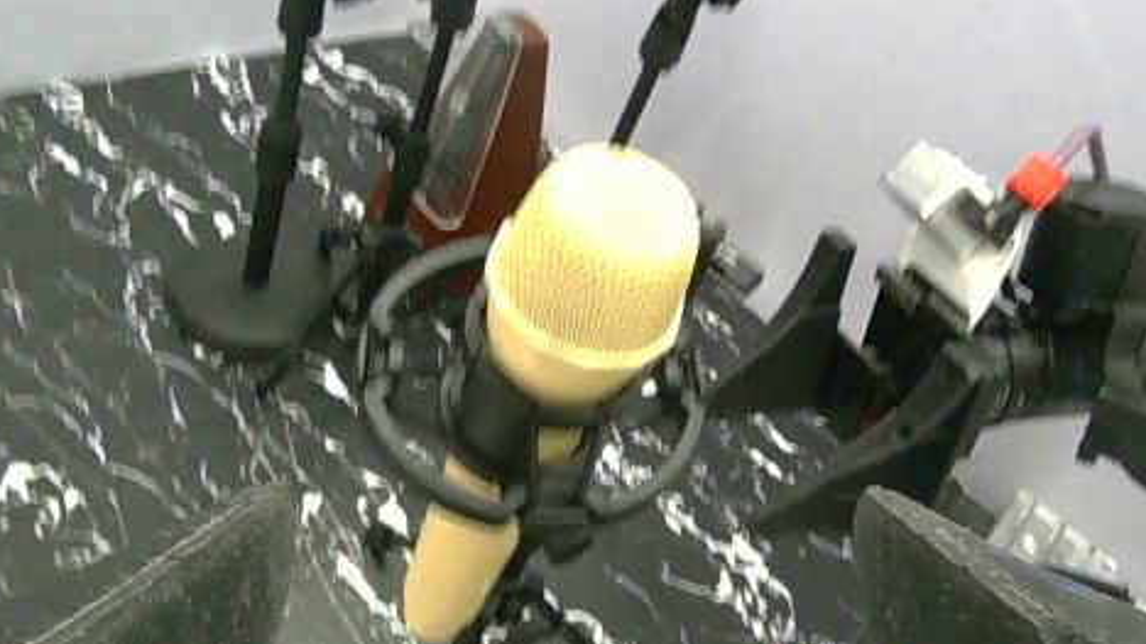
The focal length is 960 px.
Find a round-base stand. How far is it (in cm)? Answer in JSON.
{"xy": [246, 324], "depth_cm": 61.3}
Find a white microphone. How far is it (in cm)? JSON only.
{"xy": [588, 270], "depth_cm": 21.0}
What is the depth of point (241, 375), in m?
0.60
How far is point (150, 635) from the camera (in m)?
0.10
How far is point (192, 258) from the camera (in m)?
0.64
